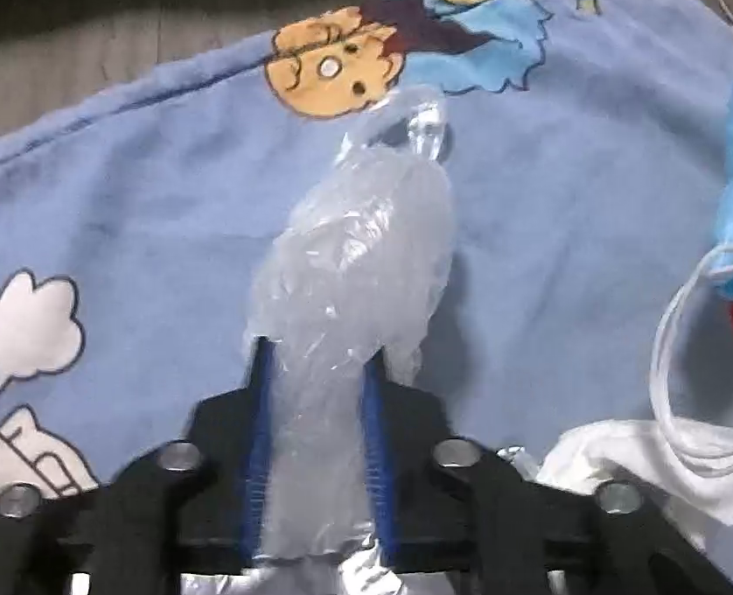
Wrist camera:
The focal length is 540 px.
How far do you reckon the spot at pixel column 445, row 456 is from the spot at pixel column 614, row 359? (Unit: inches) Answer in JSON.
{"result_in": 4.2}
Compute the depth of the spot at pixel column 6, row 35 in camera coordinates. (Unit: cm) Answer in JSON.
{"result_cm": 47.8}
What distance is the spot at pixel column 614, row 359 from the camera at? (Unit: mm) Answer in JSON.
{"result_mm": 164}
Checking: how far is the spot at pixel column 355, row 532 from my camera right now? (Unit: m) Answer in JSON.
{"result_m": 0.117}
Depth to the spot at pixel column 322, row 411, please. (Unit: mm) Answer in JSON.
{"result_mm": 117}
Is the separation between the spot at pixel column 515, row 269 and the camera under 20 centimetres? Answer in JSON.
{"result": true}
